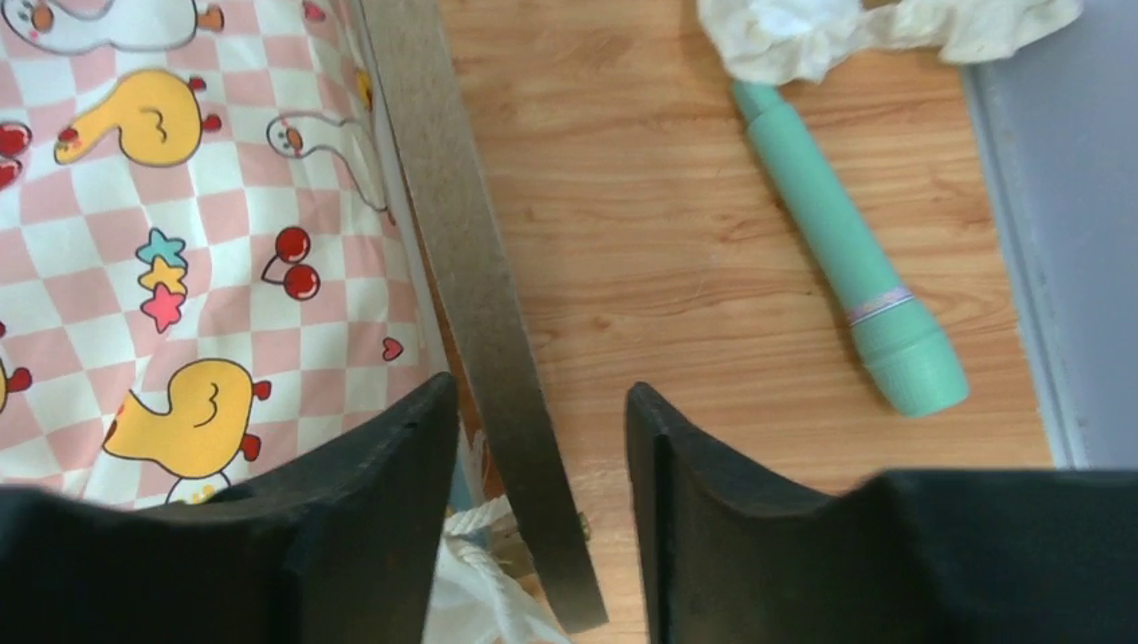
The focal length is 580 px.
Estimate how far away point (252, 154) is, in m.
0.204
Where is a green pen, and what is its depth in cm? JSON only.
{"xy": [910, 361], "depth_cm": 31.2}
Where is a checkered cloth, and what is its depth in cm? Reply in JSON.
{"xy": [211, 328], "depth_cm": 19.3}
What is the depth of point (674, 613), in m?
0.083
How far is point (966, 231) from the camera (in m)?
0.371
